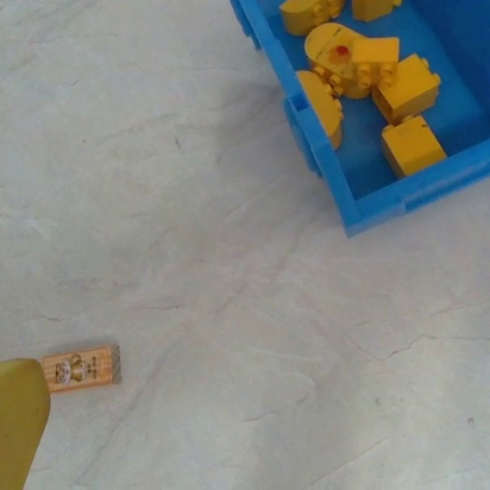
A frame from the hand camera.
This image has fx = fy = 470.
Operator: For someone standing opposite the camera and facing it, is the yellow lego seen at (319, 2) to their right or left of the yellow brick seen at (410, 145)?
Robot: Right.
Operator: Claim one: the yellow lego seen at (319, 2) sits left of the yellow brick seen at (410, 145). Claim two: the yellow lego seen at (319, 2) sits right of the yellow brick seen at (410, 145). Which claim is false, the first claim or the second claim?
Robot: The second claim.
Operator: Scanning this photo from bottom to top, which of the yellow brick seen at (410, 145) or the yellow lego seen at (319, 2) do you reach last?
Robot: The yellow lego.
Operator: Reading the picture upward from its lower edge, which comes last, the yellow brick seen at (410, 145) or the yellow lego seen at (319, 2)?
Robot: The yellow lego.
